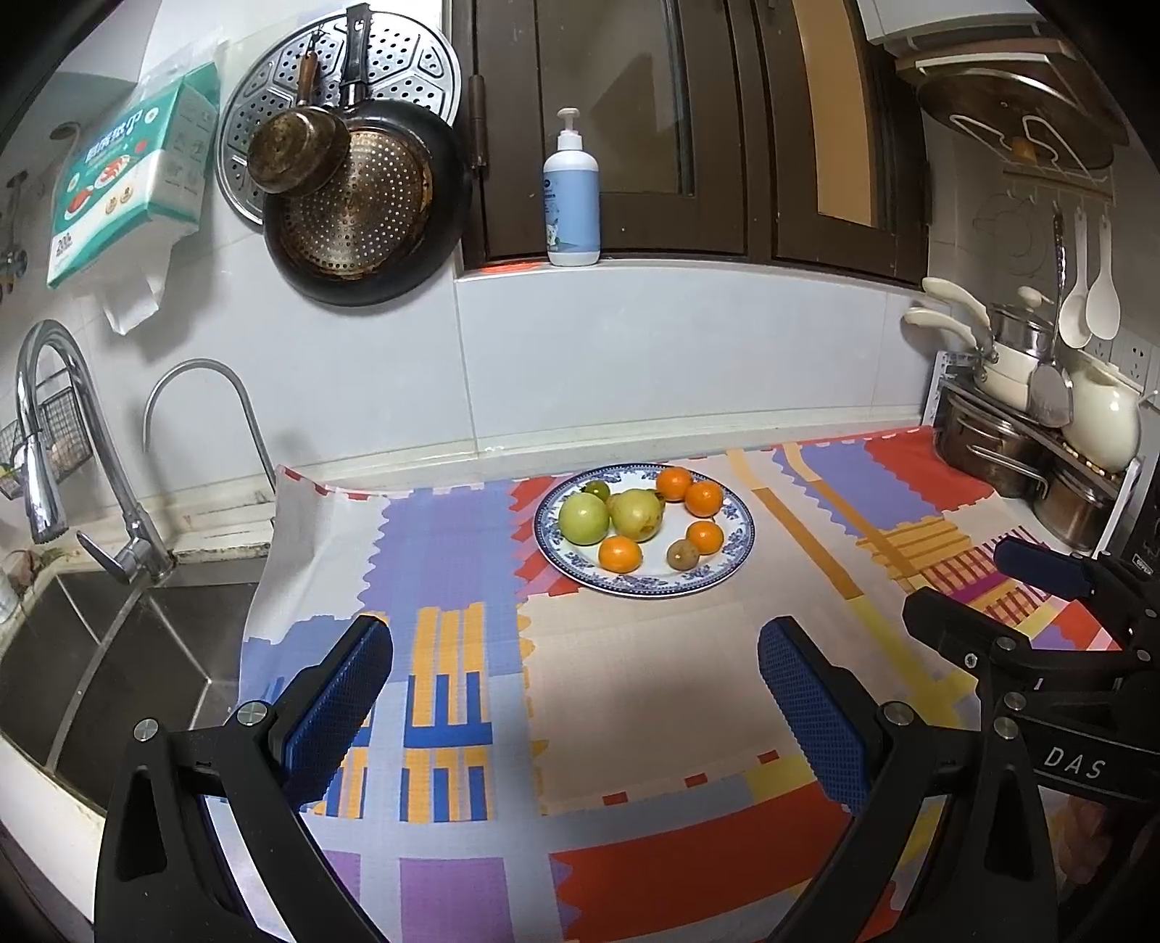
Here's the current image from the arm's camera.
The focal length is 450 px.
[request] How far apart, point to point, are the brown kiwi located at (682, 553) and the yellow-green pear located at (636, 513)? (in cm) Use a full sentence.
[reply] The direct distance between the brown kiwi located at (682, 553) and the yellow-green pear located at (636, 513) works out to 5.7cm.
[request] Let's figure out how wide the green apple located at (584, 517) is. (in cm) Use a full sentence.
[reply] The real width of the green apple located at (584, 517) is roughly 4.9cm.
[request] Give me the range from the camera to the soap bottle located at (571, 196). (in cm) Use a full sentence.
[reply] By my estimate, the soap bottle located at (571, 196) is 39.1cm from the camera.
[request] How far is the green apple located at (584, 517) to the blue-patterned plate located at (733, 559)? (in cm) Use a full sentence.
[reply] distance from the green apple located at (584, 517) to the blue-patterned plate located at (733, 559) is roughly 14.2cm
